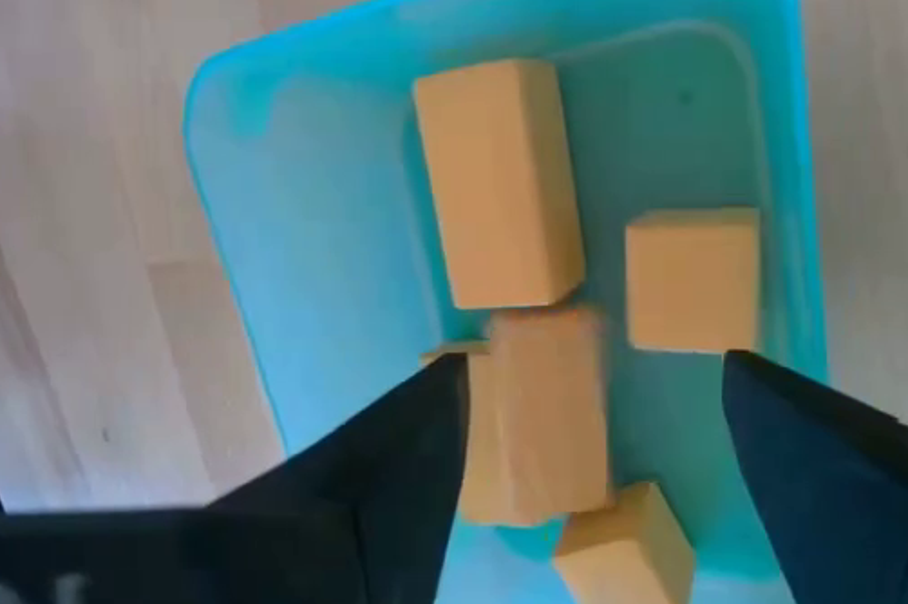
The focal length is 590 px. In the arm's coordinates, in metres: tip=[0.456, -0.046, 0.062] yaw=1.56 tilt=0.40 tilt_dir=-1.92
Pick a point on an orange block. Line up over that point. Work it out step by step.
Orange block: pixel (534, 413)
Going straight down, the gripper lands at: (645, 328)
Error right in the picture ≈ -0.033 m
Error up in the picture ≈ -0.032 m
Picture right, in the arm's axes = (cos(yaw), sin(yaw)) = (cos(1.56), sin(1.56)) = (0.011, 1.000)
Picture up, in the arm's axes = (-sin(yaw), cos(yaw)) = (-1.000, 0.011)
Move = error right × picture right + error up × picture up = -0.033 × (0.011, 1.000) + (-0.032) × (-1.000, 0.011) = (0.032, -0.033) m
Goal = tip + move = (0.456, -0.046) + (0.032, -0.033) = (0.488, -0.079) m
Distance to move = √(0.032² + (-0.033)²) = 0.046 m
Lined up before moving (within 0.02 m)? 0.046 ≥ 0.02, so no
